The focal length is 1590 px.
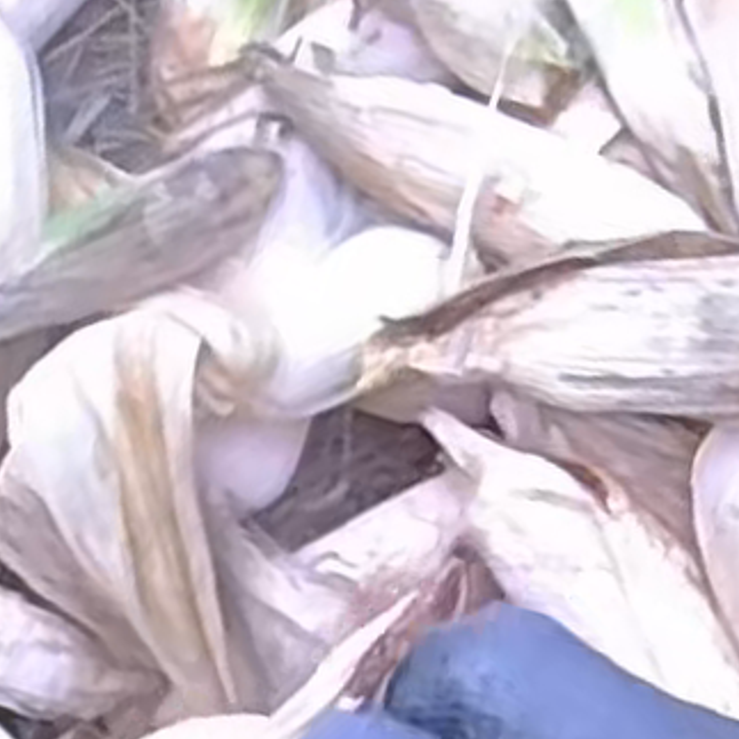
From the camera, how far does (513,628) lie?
0.835ft

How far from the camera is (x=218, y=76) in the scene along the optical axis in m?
0.834

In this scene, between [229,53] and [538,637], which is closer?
[538,637]

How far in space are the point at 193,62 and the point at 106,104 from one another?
7.3 centimetres

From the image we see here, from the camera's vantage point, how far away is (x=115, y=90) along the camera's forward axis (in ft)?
2.930

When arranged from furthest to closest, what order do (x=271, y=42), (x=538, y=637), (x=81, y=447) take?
(x=271, y=42), (x=81, y=447), (x=538, y=637)

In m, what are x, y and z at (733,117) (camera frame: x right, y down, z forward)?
(0.185, -0.128, 0.797)

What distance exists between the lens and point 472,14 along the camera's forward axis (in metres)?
0.822

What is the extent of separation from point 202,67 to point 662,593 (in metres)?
0.371

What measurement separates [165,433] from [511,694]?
1.552 feet

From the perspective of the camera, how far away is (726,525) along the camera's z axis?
2.388 ft

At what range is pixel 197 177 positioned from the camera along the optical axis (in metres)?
0.763

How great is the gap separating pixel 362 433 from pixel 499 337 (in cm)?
11.8

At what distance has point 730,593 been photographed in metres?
0.683

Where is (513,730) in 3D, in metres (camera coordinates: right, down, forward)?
(0.022, 0.055, 0.247)

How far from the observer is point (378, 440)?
0.818 m

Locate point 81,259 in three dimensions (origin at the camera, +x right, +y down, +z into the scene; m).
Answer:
(-0.133, -0.051, 0.744)

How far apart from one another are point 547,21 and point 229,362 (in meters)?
0.290

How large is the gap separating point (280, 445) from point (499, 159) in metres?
0.175

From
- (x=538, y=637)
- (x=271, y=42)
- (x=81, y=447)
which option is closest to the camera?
(x=538, y=637)

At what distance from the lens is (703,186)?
801 mm

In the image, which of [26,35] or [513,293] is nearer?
[513,293]
